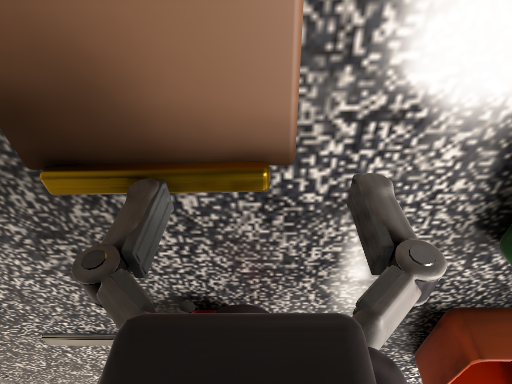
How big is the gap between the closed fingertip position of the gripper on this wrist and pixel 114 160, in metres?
0.06

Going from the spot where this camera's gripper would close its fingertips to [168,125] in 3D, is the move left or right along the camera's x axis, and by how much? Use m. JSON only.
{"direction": "left", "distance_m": 0.032}

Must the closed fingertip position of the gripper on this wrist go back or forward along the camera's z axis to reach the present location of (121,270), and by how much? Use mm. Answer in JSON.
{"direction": "back", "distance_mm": 34}

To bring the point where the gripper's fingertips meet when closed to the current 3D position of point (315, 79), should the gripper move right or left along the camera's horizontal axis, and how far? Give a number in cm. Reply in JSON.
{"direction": "right", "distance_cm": 2.3}

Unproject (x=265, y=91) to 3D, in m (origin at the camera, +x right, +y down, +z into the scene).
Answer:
(0.003, -0.033, 0.100)

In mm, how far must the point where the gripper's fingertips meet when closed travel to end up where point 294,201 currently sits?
54

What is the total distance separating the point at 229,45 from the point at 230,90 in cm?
1.4

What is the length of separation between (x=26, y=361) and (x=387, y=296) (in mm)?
421

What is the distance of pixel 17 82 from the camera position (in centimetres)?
10.0

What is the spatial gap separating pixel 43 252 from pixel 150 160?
0.467 feet

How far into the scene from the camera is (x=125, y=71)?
97 millimetres

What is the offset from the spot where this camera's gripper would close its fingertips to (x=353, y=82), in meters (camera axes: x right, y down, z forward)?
(0.039, -0.044, 0.005)

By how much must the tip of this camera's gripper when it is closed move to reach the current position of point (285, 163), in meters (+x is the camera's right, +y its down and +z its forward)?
(0.011, -0.010, 0.000)

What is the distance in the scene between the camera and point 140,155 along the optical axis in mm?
119

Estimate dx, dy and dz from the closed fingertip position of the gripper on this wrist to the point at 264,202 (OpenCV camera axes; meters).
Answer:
(0.004, 0.007, 0.050)

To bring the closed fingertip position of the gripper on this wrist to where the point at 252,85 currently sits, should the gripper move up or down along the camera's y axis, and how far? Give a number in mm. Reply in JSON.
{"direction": "up", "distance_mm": 33}

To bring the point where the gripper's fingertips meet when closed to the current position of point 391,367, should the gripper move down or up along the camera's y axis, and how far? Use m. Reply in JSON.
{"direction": "down", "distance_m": 0.032}

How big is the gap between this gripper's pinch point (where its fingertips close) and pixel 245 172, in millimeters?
10

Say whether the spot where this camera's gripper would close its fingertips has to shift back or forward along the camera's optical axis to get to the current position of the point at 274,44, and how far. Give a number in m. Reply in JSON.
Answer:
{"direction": "back", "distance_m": 0.030}

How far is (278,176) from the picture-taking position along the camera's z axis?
0.16 meters
